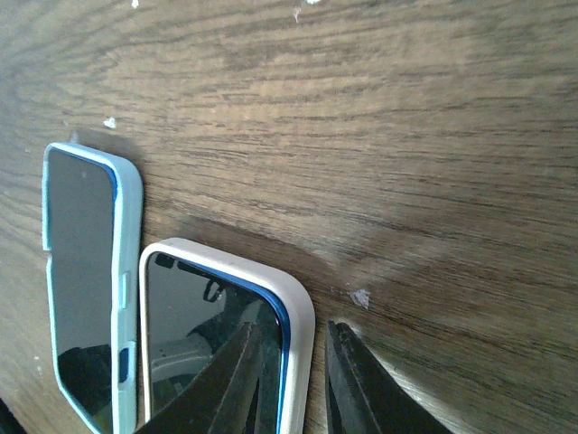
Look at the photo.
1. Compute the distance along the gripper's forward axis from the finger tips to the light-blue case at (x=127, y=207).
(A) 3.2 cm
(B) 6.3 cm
(B) 6.3 cm
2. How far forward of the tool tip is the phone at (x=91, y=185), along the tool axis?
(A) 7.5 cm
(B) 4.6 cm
(A) 7.5 cm
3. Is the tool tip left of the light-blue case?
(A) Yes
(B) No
(B) No
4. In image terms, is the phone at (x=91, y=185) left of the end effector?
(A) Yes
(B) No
(A) Yes
